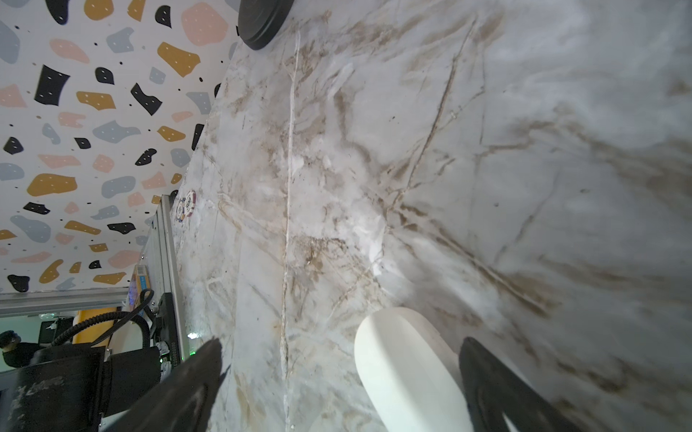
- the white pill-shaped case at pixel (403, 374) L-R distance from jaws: 26 mm to the right.
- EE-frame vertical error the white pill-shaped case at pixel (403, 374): 15 mm down.
